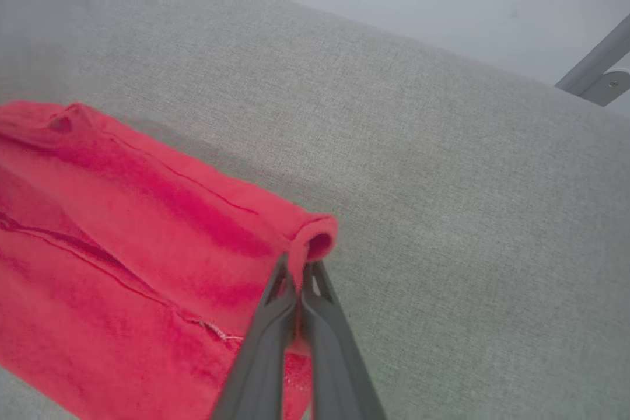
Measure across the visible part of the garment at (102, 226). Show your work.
True span ≈ 17.8 cm
Edge pixels: (32, 384), (144, 135)
Span in the image = √((144 − 32)² + (384 − 135)²) = 273 px
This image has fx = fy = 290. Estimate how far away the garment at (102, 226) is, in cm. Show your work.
Depth = focal length × true span / span in the image = 290 × 17.8 / 273 = 18.9 cm
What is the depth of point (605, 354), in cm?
17.9
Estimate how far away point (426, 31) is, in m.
0.418
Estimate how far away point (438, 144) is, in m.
0.226
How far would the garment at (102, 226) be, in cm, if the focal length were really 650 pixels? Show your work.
Depth = focal length × true span / span in the image = 650 × 17.8 / 273 = 42.4 cm
